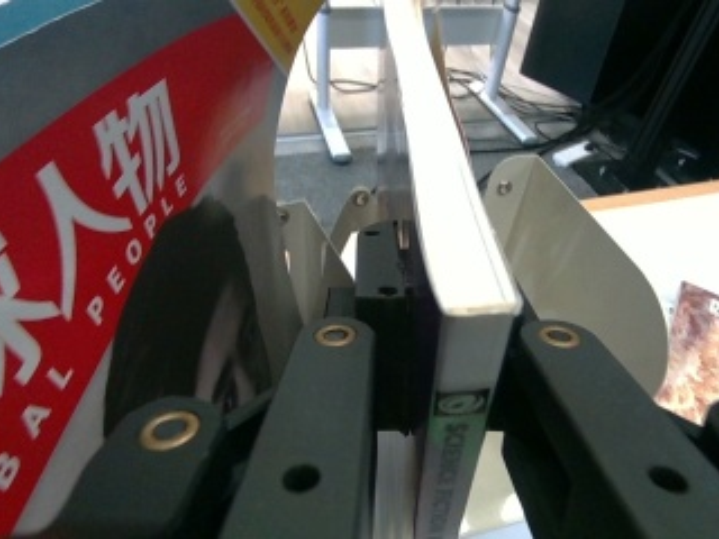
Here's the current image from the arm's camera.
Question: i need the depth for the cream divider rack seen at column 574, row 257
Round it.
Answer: ~10 in.

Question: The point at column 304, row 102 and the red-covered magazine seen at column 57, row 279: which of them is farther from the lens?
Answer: The point at column 304, row 102.

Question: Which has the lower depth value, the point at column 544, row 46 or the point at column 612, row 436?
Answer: The point at column 612, row 436.

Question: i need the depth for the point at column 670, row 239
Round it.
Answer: ~19 in.

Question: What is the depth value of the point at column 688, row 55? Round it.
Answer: ~54 in.

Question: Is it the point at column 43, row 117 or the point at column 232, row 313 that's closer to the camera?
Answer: The point at column 43, row 117.

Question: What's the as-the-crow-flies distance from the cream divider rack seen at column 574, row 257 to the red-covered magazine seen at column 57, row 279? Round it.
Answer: ~9 in.

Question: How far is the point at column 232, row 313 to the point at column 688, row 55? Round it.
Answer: ~67 in.

